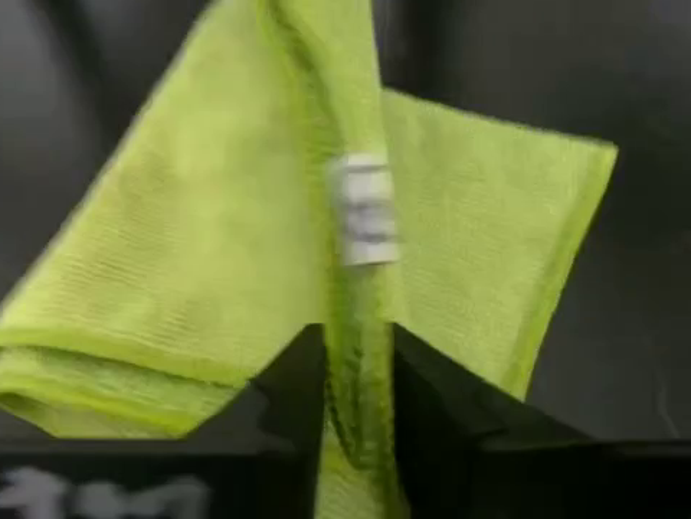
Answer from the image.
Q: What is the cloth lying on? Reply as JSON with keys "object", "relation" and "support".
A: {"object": "cloth", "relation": "on", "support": "dark surface"}
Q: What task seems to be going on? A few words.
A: Handling or folding a cloth
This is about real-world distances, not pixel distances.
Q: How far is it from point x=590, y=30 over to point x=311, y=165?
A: 135mm
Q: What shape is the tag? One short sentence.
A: The tag is roughly rectangular.
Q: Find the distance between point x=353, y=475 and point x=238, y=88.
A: 122mm
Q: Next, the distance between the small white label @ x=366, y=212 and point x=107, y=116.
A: 133mm
